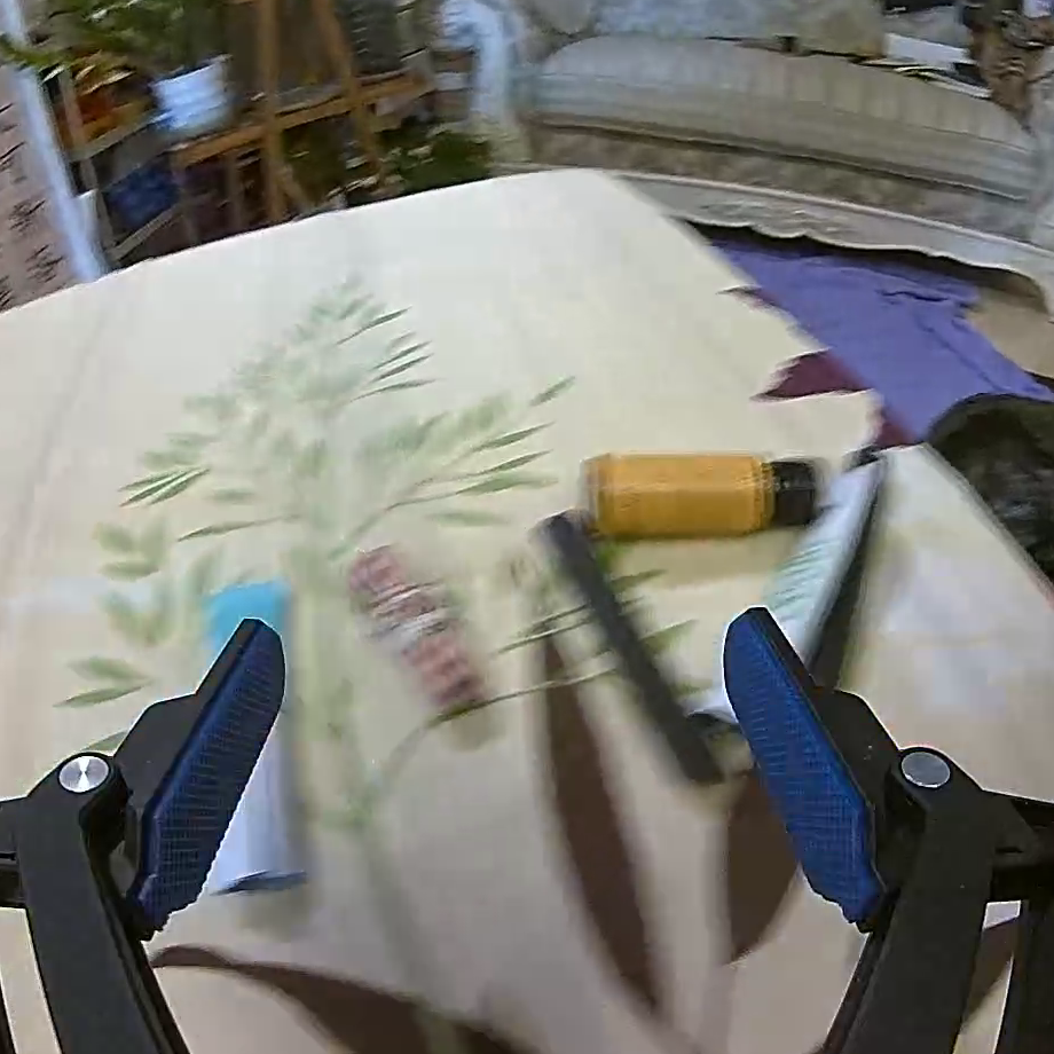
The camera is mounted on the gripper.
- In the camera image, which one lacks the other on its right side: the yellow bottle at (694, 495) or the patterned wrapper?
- the yellow bottle
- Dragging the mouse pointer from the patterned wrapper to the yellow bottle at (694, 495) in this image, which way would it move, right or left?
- right
